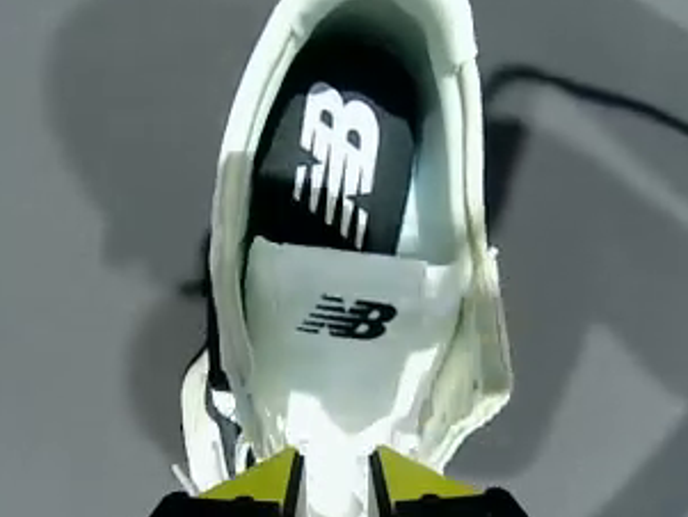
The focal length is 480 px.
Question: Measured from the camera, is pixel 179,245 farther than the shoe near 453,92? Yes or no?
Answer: yes

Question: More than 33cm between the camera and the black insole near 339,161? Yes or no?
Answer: no

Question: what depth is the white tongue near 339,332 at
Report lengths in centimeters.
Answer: 12.7cm, roughly.

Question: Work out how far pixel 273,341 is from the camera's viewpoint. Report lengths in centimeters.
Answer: 12.6cm, roughly.

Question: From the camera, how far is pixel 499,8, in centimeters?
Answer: About 22.4cm.

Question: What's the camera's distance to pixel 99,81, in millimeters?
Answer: It's roughly 203mm from the lens.

